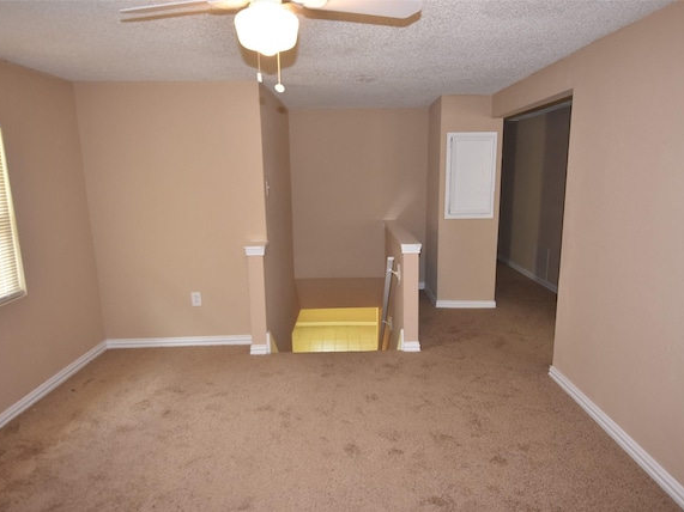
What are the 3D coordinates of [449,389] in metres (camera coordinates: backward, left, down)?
(-3.04, -0.75, 0.93)

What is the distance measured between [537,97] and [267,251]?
2502mm

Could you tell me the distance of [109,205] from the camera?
3.67 m

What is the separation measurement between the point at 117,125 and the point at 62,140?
42cm

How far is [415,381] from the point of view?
10.4 ft

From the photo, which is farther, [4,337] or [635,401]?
[4,337]

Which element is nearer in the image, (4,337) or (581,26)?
(581,26)

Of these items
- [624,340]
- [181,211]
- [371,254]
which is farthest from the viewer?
[371,254]

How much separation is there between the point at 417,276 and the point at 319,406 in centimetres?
134

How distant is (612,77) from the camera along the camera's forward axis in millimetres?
2413

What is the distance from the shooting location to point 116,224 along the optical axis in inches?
146

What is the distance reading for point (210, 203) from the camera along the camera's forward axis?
373 cm

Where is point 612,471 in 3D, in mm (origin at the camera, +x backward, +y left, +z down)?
(-2173, -1344, 1074)

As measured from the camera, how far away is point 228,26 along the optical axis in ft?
7.48

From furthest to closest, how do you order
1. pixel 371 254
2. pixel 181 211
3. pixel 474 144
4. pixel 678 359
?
1. pixel 371 254
2. pixel 474 144
3. pixel 181 211
4. pixel 678 359

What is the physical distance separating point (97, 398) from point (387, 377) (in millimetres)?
2018

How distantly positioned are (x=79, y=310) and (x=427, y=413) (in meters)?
2.78

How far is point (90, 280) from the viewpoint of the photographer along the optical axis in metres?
3.66

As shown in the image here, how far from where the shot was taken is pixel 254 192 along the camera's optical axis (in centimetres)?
373

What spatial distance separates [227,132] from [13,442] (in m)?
2.53

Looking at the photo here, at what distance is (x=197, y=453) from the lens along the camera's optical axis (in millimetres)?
2400

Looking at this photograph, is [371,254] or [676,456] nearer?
[676,456]

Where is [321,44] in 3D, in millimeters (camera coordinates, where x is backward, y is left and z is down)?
(-2616, 121, -1257)
